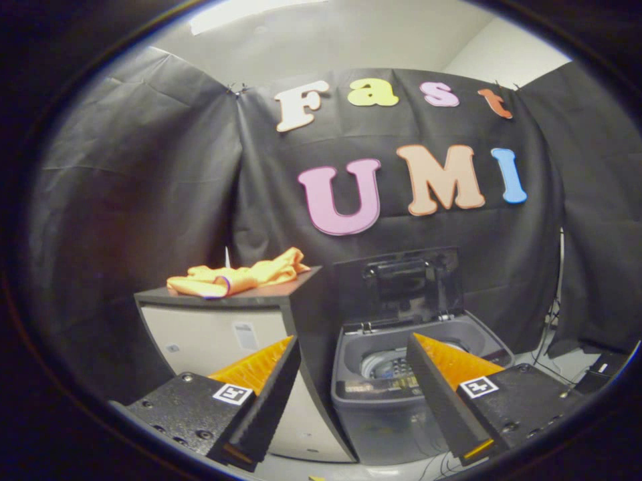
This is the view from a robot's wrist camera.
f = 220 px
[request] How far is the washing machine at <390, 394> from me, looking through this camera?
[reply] about 11.1 inches
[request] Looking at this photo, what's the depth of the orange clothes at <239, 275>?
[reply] about 13.1 inches
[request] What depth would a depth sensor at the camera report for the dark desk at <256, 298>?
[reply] about 11.1 inches
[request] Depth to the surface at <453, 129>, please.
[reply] about 29.2 inches
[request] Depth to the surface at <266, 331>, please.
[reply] about 11.3 inches
